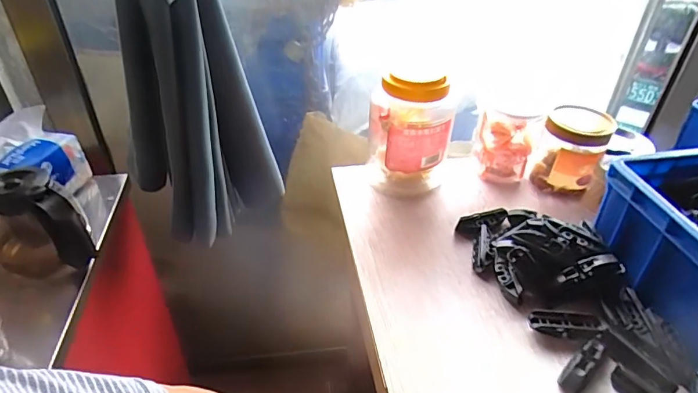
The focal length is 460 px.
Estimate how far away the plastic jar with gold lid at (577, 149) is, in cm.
63.5
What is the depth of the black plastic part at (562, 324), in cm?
45.7
